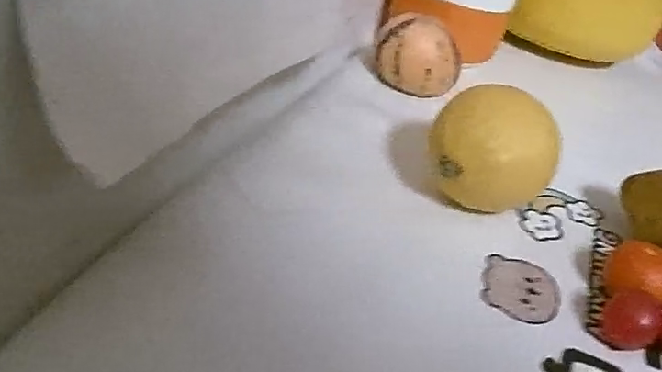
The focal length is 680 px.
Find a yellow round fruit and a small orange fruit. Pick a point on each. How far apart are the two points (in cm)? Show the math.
Yellow round fruit: pixel (493, 147), depth ~ 26.8 cm
Small orange fruit: pixel (645, 269), depth ~ 26.1 cm
Offset across the image ~ 7.8 cm
Depth offset = 26.8 - 26.1 = 0.7 cm
Straight-line distance = sqrt(offset across the image**2 + depth offset**2) = sqrt(7.8**2 + 0.7**2) = 7.8 cm
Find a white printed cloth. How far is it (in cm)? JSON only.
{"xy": [239, 356], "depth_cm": 19.5}
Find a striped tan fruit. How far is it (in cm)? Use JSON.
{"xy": [418, 53], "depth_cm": 35.6}
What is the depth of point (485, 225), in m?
0.292
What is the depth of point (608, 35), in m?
0.476
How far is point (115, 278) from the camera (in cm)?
20.2
